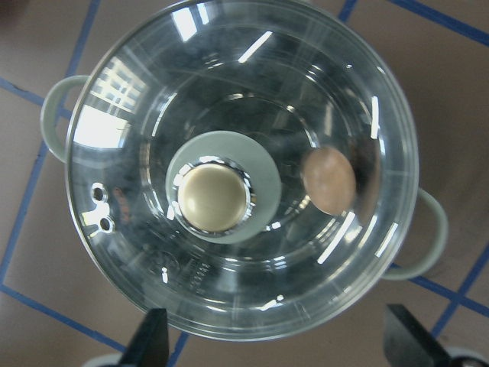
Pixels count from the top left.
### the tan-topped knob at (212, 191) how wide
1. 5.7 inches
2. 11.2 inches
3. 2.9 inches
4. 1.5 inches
4

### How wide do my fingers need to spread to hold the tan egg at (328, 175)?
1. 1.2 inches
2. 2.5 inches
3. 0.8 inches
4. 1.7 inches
4

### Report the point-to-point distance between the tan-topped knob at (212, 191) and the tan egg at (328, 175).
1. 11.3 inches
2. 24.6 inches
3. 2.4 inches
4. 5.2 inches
4

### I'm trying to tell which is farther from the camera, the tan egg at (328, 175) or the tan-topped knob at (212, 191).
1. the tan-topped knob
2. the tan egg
2

